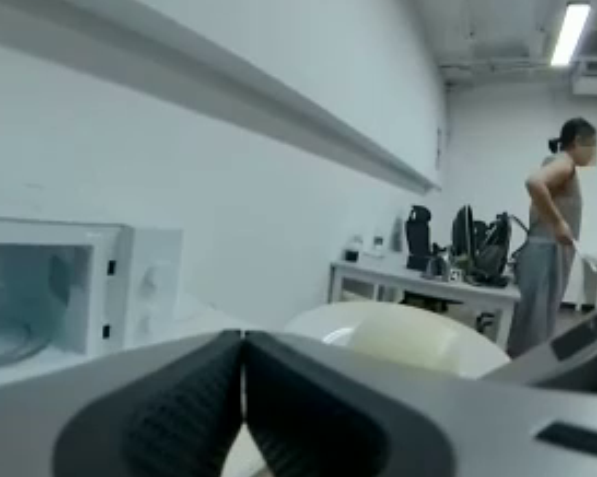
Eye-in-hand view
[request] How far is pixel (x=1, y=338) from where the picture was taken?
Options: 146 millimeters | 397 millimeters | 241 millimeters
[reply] 397 millimeters
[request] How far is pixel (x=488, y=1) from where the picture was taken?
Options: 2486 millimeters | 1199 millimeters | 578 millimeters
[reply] 2486 millimeters
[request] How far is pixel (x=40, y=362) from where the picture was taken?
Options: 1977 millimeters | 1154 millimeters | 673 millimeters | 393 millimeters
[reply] 393 millimeters
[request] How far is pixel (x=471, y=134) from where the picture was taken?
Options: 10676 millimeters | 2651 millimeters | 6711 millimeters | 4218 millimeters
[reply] 4218 millimeters
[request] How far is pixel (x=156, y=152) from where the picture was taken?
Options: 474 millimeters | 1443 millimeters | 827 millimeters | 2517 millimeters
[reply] 827 millimeters
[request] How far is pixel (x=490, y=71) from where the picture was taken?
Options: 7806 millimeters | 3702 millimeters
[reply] 3702 millimeters
